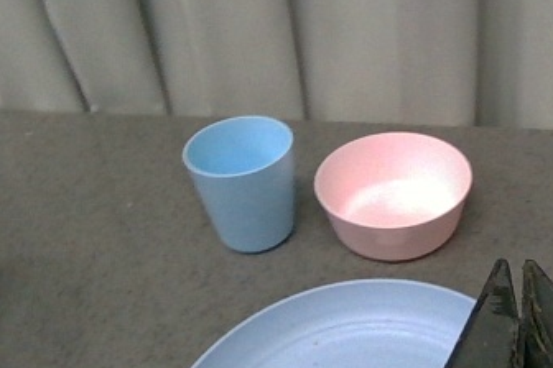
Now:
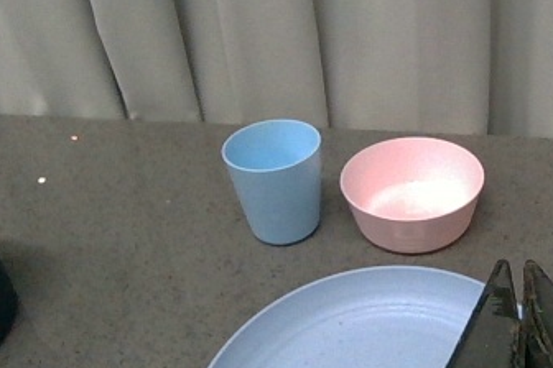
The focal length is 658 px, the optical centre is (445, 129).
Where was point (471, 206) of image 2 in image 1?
[457, 209]
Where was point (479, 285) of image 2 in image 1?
[468, 296]
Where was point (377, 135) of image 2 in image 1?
[356, 128]
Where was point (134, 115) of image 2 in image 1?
[95, 108]
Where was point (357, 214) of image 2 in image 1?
[334, 220]
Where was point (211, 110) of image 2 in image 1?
[178, 102]
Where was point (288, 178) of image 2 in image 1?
[257, 182]
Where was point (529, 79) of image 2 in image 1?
[518, 67]
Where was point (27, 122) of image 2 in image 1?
out of view
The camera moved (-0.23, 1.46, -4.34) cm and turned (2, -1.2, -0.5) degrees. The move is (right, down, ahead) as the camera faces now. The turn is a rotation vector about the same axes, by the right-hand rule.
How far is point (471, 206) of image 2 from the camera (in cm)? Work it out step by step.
Match in image 1: (457, 209)
Lens distortion: small
Without the rotation = (457, 209) rotated by (-2, 1.2, 0.5) degrees = (470, 233)
Shift in y = 233 - 206 = 27 px
Pixels from centre = 233 - 129 = 104 px
Depth = (focal length * move down - pixels from centre * move ahead) / shift = (658 * 1.46 - 104 * (-4.34)) / 27 = (960.68 - (-451.36)) / 27 = 1412.04 / 27 = 52.3 cm
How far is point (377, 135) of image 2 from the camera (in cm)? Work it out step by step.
Match in image 1: (356, 128)
Lens distortion: small
Without the rotation = (356, 128) rotated by (-2, 1.2, 0.5) degrees = (370, 150)
Shift in y = 150 - 135 = 15 px
Pixels from centre = 150 - 129 = 21 px
Depth = (focal length * move down - pixels from centre * move ahead) / shift = (658 * 1.46 - 21 * (-4.34)) / 15 = (960.68 - (-91.14)) / 15 = 1051.82 / 15 = 70.1 cm
